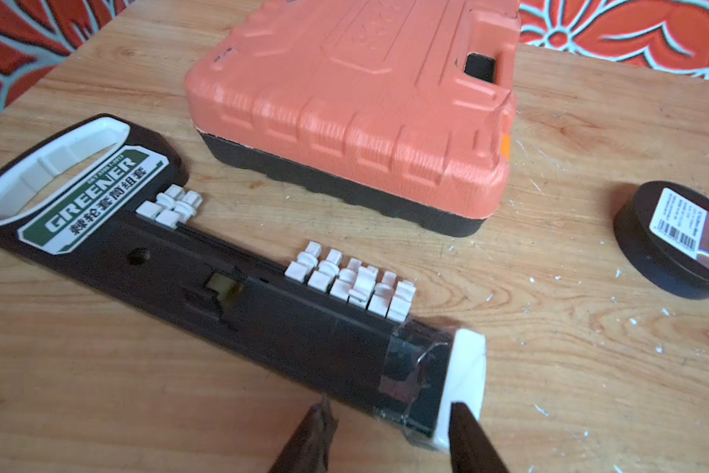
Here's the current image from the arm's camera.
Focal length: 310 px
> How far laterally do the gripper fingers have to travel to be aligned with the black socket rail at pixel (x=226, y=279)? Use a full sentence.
Lining my fingers up with the black socket rail at pixel (x=226, y=279) takes a sideways move of 8 cm to the left.
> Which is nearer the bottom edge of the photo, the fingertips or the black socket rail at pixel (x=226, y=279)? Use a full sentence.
The fingertips are closer to the bottom edge than the black socket rail at pixel (x=226, y=279).
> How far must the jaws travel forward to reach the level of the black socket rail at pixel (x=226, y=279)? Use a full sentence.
Looking down the gripper's axis, the fingertips are behind the black socket rail at pixel (x=226, y=279) by 7 cm.
